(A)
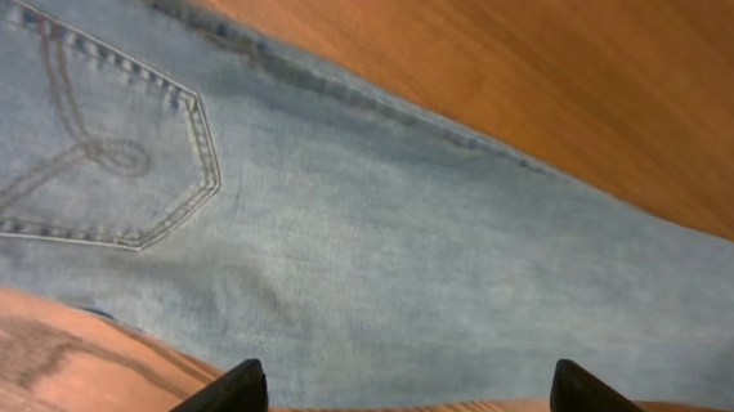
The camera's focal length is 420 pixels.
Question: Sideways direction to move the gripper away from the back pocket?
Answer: Right

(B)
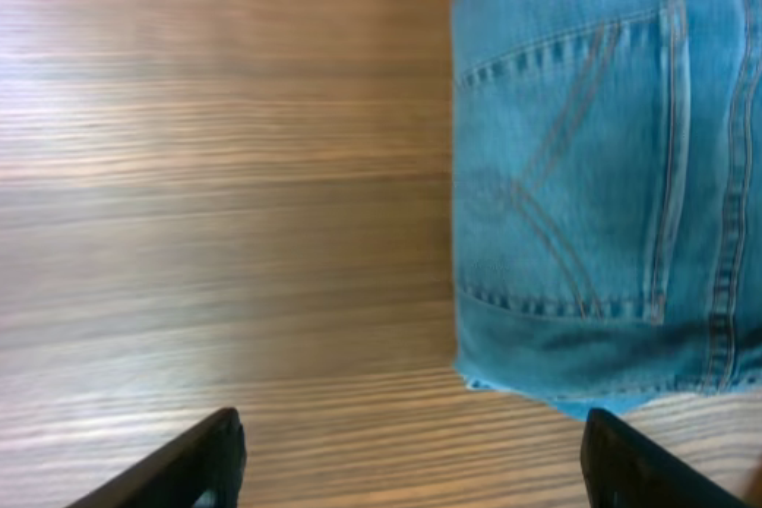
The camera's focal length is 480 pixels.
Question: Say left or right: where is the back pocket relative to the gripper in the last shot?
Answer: Right

